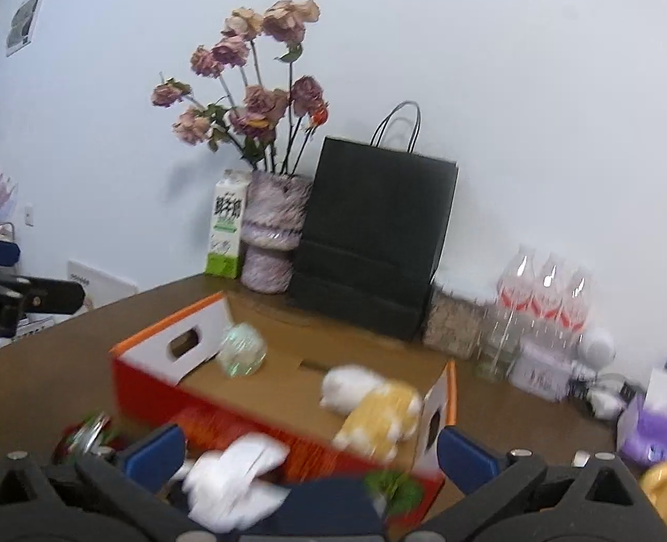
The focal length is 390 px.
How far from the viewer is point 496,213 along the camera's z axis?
704 mm

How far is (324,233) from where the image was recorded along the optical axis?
729 millimetres

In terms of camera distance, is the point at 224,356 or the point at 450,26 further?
the point at 450,26

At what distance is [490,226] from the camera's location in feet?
2.34

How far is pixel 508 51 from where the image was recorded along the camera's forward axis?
632 millimetres

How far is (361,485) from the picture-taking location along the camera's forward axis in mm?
234

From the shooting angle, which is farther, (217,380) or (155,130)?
(155,130)

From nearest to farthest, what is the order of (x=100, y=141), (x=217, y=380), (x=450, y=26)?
(x=217, y=380)
(x=450, y=26)
(x=100, y=141)

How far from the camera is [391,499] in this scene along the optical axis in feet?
0.92

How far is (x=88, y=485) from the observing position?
0.06 metres

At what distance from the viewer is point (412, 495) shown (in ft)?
0.90

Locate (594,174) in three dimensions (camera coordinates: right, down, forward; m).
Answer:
(0.500, -0.208, 0.612)

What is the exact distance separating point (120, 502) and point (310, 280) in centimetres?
69.5

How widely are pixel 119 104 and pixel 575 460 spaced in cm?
141.5

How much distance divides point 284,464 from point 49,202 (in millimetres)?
1529

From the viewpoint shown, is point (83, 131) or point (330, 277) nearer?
point (330, 277)

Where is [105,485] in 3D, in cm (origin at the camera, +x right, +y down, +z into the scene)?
(-4.7, 4.2, 6.0)

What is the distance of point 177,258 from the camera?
1021mm

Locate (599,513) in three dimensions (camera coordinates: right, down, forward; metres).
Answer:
(0.052, 0.042, 0.049)

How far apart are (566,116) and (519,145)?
0.403 ft

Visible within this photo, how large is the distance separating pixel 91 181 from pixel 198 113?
28.51 inches

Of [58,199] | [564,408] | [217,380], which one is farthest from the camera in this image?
[58,199]
